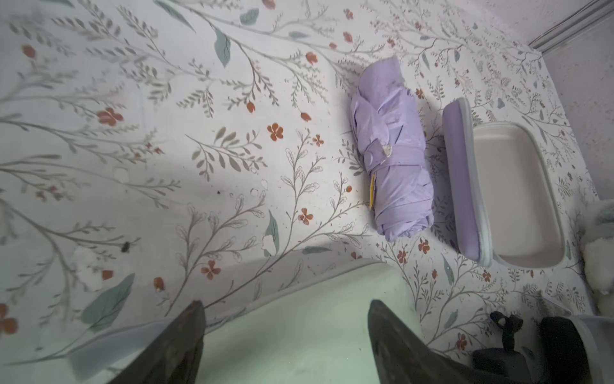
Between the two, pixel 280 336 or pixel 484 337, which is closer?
pixel 280 336

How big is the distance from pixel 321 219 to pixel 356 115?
10.2 cm

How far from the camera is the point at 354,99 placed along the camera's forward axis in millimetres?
214

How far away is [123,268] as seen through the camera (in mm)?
134

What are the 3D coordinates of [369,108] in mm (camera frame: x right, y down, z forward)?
(71, -70, 196)

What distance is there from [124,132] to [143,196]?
0.150 ft

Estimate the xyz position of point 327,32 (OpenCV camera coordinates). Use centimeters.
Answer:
(4.1, -17.1, 24.9)

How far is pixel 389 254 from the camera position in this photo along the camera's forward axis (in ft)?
0.68

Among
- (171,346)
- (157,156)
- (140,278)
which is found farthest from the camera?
(157,156)

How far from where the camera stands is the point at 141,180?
149 millimetres

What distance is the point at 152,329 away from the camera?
5.08 inches

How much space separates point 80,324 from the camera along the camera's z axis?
0.397ft

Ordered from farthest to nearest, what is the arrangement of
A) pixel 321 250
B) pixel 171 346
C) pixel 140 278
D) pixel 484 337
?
pixel 484 337, pixel 321 250, pixel 140 278, pixel 171 346

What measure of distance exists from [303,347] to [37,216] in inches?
6.92

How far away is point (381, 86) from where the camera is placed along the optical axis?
0.19m

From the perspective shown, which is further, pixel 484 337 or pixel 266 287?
pixel 484 337

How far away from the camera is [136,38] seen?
17.0 cm

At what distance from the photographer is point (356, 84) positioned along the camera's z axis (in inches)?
9.65

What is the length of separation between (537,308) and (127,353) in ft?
1.42

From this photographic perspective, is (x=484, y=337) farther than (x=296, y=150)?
Yes

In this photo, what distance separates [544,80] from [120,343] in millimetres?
796

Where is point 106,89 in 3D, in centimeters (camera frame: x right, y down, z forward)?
(-13.3, -6.8, 15.4)

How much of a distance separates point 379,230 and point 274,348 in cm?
12.4
